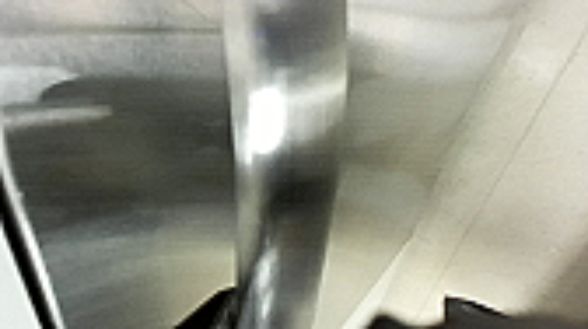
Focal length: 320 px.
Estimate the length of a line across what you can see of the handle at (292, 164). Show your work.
True size ≈ 3.7 cm
Edge pixels: (236, 164), (337, 164)
Size in the image = 337 - 236 = 101 px
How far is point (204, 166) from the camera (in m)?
0.150
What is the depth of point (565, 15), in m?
0.577
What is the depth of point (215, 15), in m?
0.117
